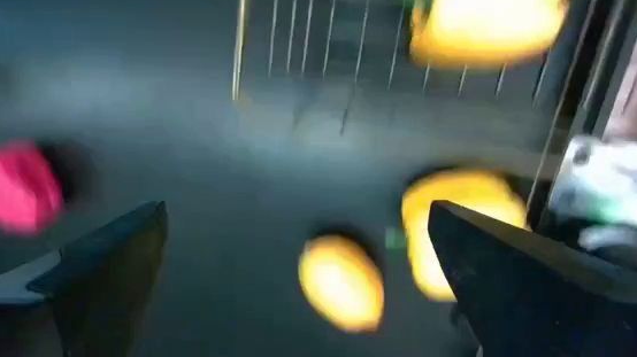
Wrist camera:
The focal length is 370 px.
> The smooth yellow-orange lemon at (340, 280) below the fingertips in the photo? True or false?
True
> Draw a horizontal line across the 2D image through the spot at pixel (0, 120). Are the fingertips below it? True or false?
True
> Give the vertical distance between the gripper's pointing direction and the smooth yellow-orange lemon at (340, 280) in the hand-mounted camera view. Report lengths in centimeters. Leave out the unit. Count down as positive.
13.9
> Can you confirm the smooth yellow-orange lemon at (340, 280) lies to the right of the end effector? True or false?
True
